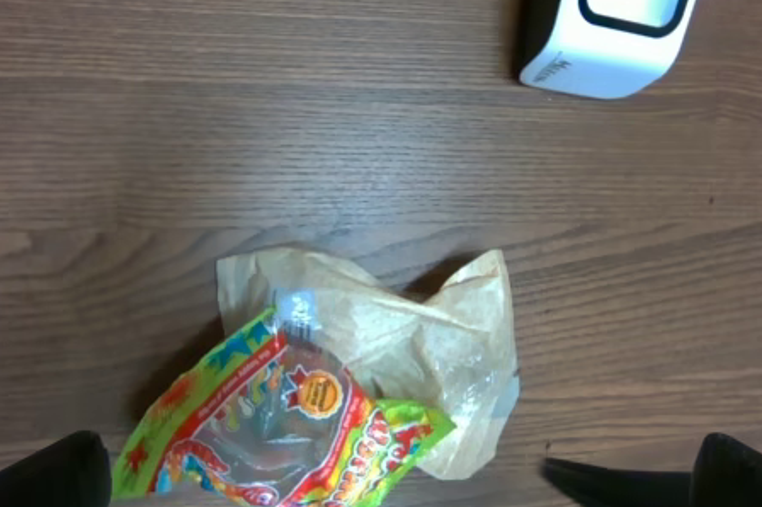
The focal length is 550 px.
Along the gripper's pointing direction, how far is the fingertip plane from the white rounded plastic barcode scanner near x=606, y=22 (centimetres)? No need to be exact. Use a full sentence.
Along the tool axis, the white rounded plastic barcode scanner near x=606, y=22 sits beyond the tool tip by 29 centimetres.
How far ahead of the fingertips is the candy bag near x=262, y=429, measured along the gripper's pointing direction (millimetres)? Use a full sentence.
Only counting the approach direction, the candy bag near x=262, y=429 is forward of the fingertip plane by 154 millimetres.
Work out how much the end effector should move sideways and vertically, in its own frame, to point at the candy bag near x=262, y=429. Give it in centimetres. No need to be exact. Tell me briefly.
You'd move 7 centimetres left and 13 centimetres down.
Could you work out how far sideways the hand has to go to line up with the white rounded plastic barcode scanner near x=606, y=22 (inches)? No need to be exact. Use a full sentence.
The arm's lateral step to align the jaws with the white rounded plastic barcode scanner near x=606, y=22 is 5 inches right.
